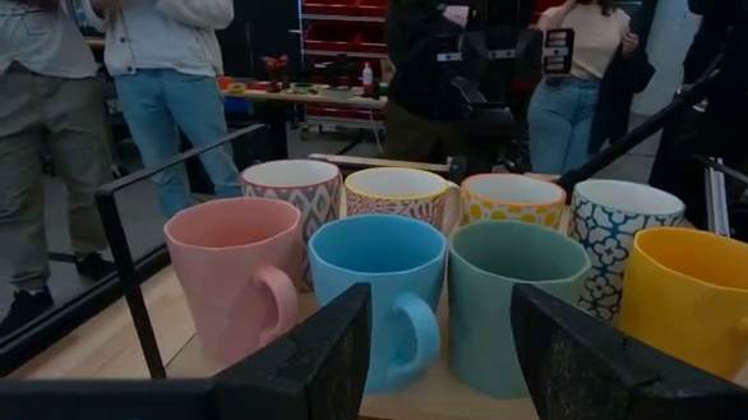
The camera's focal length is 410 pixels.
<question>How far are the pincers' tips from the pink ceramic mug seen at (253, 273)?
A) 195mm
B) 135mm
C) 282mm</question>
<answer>A</answer>
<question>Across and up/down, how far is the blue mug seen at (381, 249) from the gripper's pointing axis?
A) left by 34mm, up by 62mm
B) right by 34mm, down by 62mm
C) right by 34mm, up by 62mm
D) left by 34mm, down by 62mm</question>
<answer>D</answer>
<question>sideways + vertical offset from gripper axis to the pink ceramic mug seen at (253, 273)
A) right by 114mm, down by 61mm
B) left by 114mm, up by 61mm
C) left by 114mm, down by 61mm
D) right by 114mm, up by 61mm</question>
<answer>C</answer>
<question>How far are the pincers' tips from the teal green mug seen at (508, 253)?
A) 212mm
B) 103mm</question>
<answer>A</answer>
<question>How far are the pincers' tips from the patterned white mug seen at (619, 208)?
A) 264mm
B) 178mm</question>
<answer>A</answer>
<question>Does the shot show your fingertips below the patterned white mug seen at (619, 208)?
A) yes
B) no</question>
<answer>A</answer>
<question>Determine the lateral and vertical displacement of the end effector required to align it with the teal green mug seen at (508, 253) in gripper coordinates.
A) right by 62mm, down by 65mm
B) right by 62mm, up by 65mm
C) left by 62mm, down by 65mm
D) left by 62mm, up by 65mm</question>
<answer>A</answer>
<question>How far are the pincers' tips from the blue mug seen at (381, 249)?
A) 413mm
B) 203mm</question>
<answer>B</answer>
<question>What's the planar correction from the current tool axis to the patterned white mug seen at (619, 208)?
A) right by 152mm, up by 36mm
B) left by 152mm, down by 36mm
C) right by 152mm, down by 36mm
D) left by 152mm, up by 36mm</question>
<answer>C</answer>
